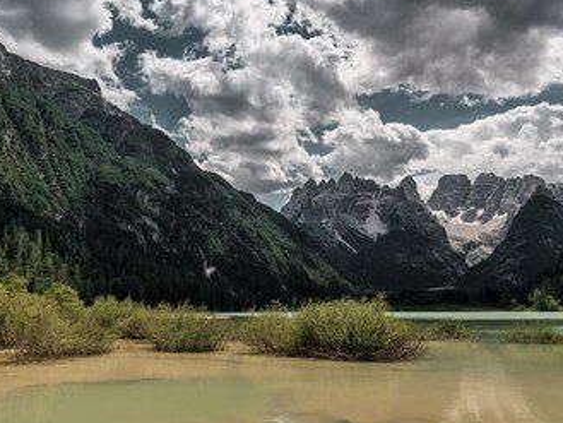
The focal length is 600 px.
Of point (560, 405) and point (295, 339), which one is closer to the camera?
point (560, 405)

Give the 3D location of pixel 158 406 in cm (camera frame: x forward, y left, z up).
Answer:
(2280, 461, -729)

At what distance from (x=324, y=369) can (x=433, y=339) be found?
30240 mm

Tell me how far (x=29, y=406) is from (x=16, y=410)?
0.87m

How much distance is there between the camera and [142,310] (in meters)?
62.3

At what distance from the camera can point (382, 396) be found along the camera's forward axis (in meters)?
25.1

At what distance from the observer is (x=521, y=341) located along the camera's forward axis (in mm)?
59565

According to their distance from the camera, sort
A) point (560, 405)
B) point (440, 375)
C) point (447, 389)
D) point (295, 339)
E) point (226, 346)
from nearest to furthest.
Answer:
point (560, 405)
point (447, 389)
point (440, 375)
point (295, 339)
point (226, 346)

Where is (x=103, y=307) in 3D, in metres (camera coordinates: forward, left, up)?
(64.31, 18.86, -10.17)

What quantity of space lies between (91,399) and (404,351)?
74.1 feet

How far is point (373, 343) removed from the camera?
40.0 m

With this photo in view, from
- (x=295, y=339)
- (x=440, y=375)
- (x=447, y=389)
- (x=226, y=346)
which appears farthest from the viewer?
(x=226, y=346)

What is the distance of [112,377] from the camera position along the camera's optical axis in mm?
32894

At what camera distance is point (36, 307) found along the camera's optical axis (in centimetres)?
4841

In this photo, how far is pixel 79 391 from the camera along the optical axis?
27303mm

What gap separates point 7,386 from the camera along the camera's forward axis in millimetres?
29012

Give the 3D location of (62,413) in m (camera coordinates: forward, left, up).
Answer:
(21.28, 7.64, -7.05)

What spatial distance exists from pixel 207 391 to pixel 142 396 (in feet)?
9.76

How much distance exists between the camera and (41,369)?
123 feet

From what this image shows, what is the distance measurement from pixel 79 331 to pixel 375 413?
1279 inches

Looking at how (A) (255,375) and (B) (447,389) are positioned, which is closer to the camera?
(B) (447,389)

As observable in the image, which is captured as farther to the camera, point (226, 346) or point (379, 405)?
point (226, 346)

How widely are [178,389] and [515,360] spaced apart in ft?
80.7
